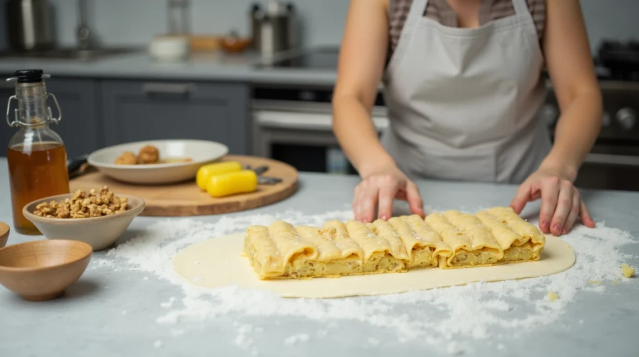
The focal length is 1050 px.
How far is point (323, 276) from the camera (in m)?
1.26
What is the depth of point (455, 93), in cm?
176.3
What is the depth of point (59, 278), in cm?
115.2
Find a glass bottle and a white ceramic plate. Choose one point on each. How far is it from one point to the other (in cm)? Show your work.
Glass bottle: pixel (33, 147), depth ≈ 133.7 cm
White ceramic plate: pixel (158, 169), depth ≈ 156.4 cm
Offset across the image ≈ 12.8 cm
Depth offset = 156.4 - 133.7 = 22.7 cm
Distance = √(offset across the image² + depth offset²) = √(12.8² + 22.7²) = 26.1 cm
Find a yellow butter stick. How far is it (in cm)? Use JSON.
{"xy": [233, 183], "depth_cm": 153.9}
